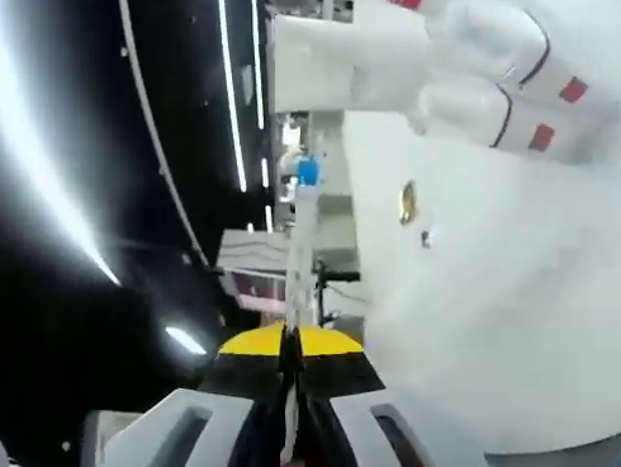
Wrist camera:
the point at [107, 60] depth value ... 157.5 centimetres
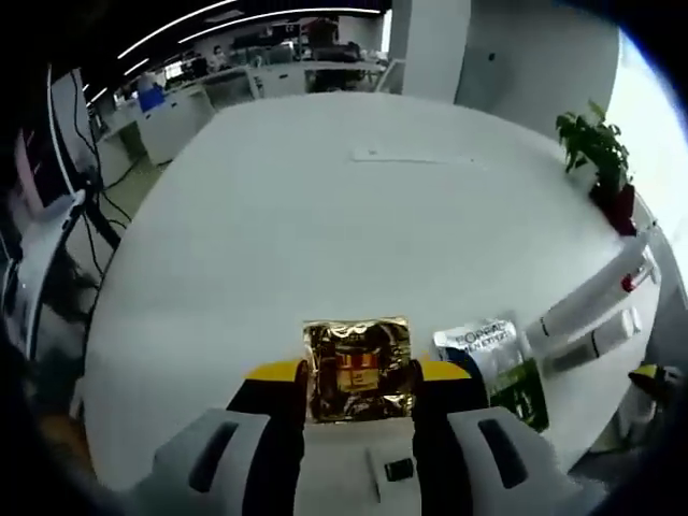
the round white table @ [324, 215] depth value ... 29.0 centimetres
